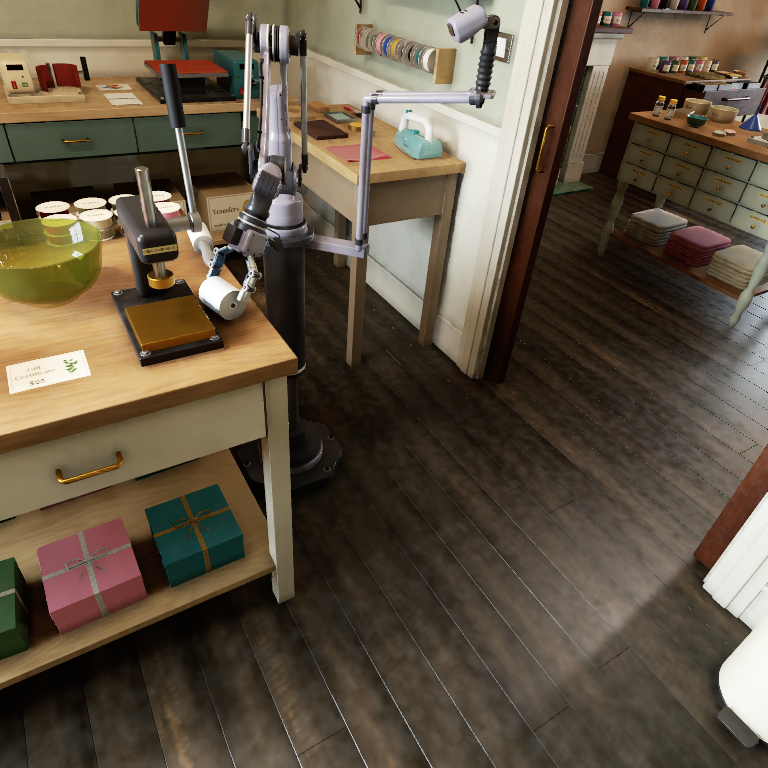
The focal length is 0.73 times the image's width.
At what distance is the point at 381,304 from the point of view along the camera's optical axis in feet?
10.13

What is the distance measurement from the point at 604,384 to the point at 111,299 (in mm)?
2159

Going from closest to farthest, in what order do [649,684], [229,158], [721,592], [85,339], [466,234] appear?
[85,339] → [649,684] → [721,592] → [466,234] → [229,158]

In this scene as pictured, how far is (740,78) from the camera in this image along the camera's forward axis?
4788mm

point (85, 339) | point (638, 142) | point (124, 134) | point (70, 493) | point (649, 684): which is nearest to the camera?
point (70, 493)

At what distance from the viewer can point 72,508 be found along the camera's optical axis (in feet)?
5.42

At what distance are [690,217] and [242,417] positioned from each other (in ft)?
15.03

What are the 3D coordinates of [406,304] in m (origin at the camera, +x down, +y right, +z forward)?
(-0.411, 0.116, 2.946)

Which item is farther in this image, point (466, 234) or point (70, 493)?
point (466, 234)

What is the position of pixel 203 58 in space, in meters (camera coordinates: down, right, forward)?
(-1.816, -1.007, 3.178)

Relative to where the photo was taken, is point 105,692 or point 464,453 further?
point 464,453

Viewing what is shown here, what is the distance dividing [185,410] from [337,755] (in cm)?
92.7

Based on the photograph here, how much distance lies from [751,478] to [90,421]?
68.02 inches

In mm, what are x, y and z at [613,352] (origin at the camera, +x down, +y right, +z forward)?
(-160, 1162, 2884)

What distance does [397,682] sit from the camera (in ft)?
4.97

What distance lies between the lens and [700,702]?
153.4 cm

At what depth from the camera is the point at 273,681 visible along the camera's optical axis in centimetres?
149.2

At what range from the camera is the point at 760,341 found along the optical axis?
3.08 metres

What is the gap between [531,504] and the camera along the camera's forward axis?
2042mm

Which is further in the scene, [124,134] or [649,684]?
[124,134]

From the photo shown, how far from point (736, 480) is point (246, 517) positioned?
1.86 metres

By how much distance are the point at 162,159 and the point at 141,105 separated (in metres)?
0.81

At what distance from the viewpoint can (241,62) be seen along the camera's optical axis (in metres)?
2.72
